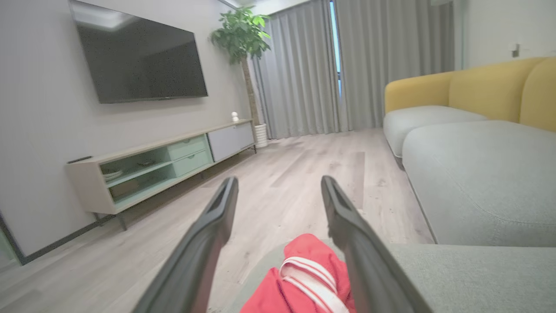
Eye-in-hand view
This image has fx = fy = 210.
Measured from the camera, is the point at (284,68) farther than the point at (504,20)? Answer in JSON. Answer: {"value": true}
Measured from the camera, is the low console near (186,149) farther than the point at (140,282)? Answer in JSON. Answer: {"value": true}
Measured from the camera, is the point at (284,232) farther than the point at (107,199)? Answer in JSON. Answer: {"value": false}
